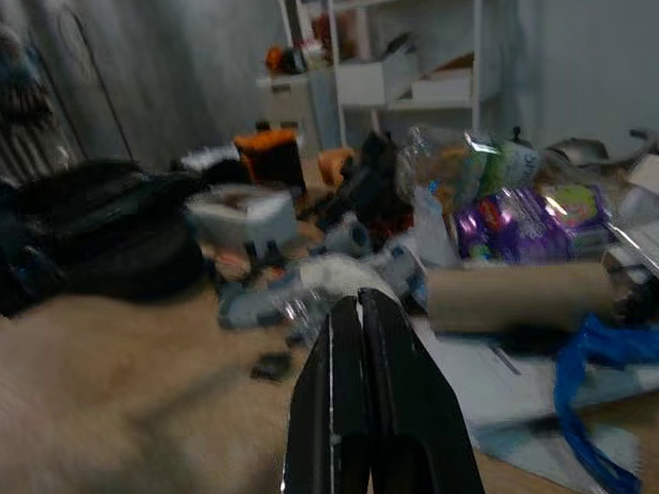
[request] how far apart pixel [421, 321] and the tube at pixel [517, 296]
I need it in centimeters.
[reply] approximately 6 centimetres
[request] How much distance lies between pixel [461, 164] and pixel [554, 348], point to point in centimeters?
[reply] approximately 15 centimetres
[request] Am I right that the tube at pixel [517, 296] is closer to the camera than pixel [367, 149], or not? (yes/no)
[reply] yes
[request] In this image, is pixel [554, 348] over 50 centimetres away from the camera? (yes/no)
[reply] no
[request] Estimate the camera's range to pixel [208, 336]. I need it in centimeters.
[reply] approximately 34 centimetres
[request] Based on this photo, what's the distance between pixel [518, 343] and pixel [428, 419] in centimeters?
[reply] approximately 20 centimetres
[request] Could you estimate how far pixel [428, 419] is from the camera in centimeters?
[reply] approximately 7 centimetres
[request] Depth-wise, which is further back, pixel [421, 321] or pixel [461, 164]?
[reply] pixel [461, 164]
